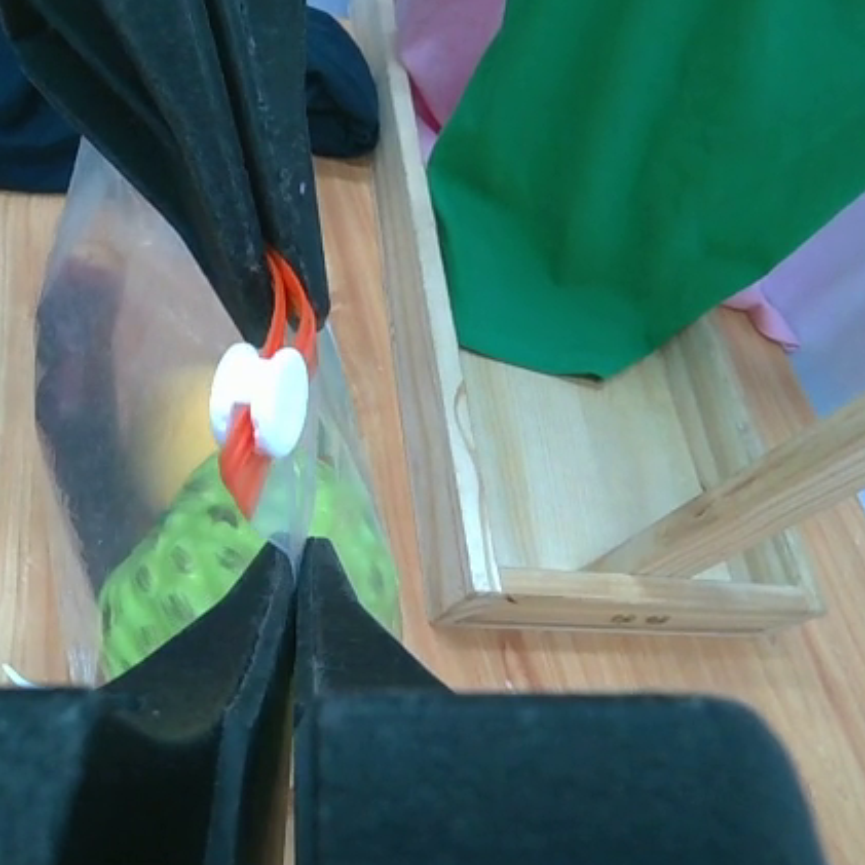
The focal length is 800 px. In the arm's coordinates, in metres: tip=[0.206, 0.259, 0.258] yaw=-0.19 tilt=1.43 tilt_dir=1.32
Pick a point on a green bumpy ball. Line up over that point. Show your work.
Green bumpy ball: pixel (187, 563)
Where the gripper would land: (112, 774)
Gap right in the picture: about -0.015 m (as if seen from straight overhead; perspective puts the point's pixel right of the landing spot)
Gap up in the picture: about 0.008 m
Picture right, in the arm's axes = (cos(yaw), sin(yaw)) = (cos(-0.19), sin(-0.19)) = (0.982, -0.189)
Picture up, in the arm's axes = (-sin(yaw), cos(yaw)) = (0.189, 0.982)
Move = gap right * picture right + gap up * picture up = -0.015 * (0.982, -0.189) + 0.008 * (0.189, 0.982) = (-0.013, 0.011) m
Goal = tip + move = (0.206, 0.259) + (-0.013, 0.011) = (0.193, 0.270) m
Length of the move = sqrt((-0.013)^2 + 0.011^2) = 0.017 m
Already lined up (within 0.02 m)? 0.017 < 0.02, so yes
